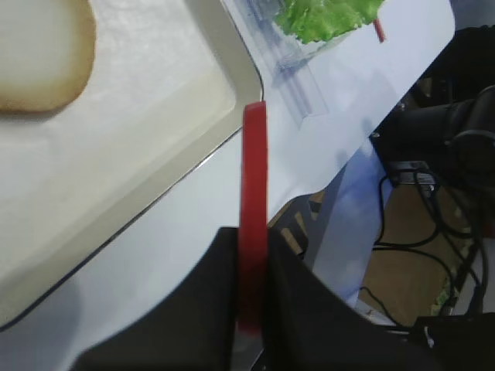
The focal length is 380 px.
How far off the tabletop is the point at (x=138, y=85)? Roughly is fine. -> 0 in
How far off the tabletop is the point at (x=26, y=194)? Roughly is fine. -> 0 in
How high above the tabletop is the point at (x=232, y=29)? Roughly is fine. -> 1 in
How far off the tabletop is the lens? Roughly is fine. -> 10 in
